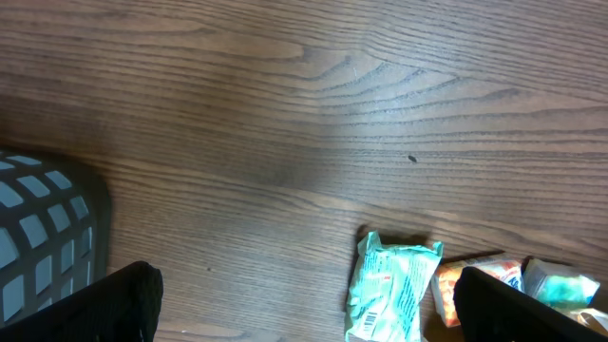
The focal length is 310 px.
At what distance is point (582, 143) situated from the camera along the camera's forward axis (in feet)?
0.88

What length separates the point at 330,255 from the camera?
0.30 meters

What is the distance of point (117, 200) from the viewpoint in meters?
0.29

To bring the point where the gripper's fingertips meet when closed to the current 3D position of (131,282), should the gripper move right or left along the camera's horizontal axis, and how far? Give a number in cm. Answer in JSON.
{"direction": "left", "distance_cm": 4.6}

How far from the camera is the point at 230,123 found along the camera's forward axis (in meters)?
0.27

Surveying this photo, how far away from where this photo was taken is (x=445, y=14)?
24.7cm

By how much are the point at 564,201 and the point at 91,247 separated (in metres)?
0.42

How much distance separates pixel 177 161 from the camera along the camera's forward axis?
0.28m

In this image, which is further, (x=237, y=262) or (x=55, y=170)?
(x=237, y=262)

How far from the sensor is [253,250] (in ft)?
0.97

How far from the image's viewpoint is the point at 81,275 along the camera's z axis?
243 mm

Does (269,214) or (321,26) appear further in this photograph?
(269,214)

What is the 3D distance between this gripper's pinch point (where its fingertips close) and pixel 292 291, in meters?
0.23

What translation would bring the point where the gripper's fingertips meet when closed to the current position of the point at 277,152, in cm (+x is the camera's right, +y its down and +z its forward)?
(-2.3, -5.1, 17.9)

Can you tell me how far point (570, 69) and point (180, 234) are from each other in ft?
1.23

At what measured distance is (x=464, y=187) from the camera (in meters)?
0.28

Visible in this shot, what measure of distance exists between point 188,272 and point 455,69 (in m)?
0.31

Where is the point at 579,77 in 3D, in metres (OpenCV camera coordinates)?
(0.231, -0.080, 0.257)

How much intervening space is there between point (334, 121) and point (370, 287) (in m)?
0.15

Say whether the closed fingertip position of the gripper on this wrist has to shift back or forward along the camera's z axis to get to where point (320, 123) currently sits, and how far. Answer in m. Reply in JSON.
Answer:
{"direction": "forward", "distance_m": 0.173}

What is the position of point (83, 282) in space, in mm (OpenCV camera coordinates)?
(-180, 90, 247)

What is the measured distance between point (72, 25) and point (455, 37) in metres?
0.32

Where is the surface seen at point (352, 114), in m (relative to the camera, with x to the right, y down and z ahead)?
(0.041, -0.049, 0.266)

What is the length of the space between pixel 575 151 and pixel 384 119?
0.17 m
